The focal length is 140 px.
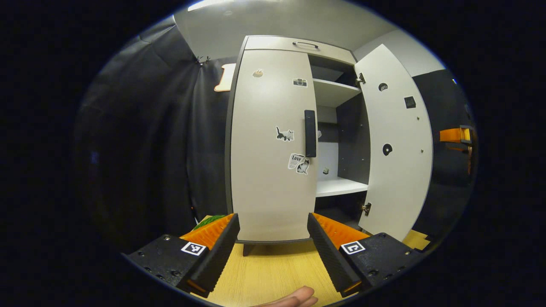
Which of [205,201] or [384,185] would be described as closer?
[384,185]

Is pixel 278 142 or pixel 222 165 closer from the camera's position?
pixel 278 142

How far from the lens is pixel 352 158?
0.548 m

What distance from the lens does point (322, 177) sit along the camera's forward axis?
2.277ft

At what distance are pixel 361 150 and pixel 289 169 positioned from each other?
0.344 meters

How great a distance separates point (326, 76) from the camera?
0.562m

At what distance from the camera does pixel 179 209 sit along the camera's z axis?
1.976 feet

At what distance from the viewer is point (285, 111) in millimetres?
365

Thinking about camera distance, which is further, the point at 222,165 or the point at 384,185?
the point at 222,165

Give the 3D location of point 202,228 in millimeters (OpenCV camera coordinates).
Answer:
(-64, 76, 96)

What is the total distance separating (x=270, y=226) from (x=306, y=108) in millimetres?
420

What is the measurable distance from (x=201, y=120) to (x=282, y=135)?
25.31 inches

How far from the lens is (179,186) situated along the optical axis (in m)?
0.645

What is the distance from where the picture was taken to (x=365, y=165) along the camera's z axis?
45.2 centimetres

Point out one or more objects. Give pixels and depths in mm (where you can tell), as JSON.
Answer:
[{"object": "white shelves", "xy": [339, 186], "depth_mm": 467}, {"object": "black upright handle", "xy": [310, 133], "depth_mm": 337}, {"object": "pale shoe cabinet", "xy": [273, 44]}]

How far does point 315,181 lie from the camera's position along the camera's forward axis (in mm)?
376

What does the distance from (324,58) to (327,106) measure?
1.028 feet

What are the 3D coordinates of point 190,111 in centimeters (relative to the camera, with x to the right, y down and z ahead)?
(-54.8, -33.0, 73.8)
